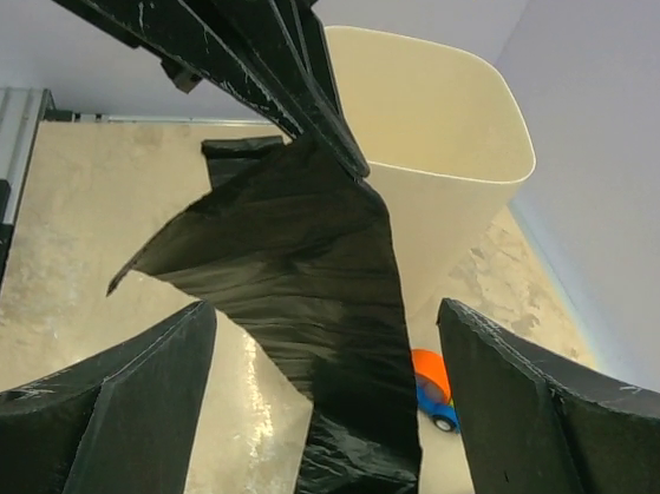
depth from camera for the spot at pixel 92,235
Round it. Answer in a sentence.
The distance from the camera to the spot at pixel 92,235 is 57cm.
What's the depth of the spot at pixel 602,87 in this frame? Round it. Answer in a sentence.
The spot at pixel 602,87 lies at roughly 63cm from the camera.
how far away is the spot at pixel 338,264 from the camera in this shot
Round it. Answer in a sentence.
The distance between the lens and the spot at pixel 338,264 is 22cm.
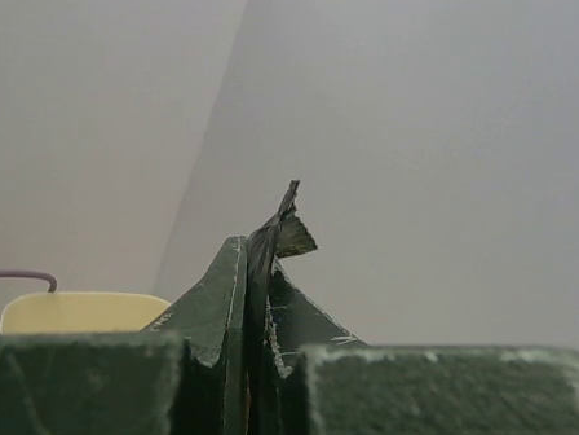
depth from camera for the spot at pixel 348,117
Round it. Answer in a sentence.
The distance from the camera to the spot at pixel 348,117 is 71cm.
What's the depth of the spot at pixel 549,122 in this frame? Round it. Answer in a sentence.
The spot at pixel 549,122 lies at roughly 55cm from the camera.
how far away is the spot at pixel 303,181 from the camera in this shot
Round it. Answer in a sentence.
The distance between the lens and the spot at pixel 303,181 is 77cm.
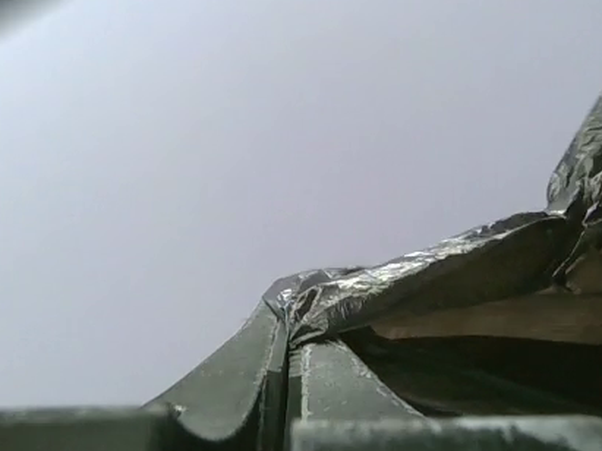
depth from camera for the spot at pixel 47,75
Round it. Answer in a sentence.
The distance from the camera to the spot at pixel 47,75 is 54cm.
What's the depth of the spot at pixel 529,72 in this frame? Round it. Answer in a sentence.
The spot at pixel 529,72 lies at roughly 51cm from the camera.
how far away is the spot at pixel 242,303 from the camera in this shot
Round it. Answer in a sentence.
The distance between the lens and the spot at pixel 242,303 is 49cm.
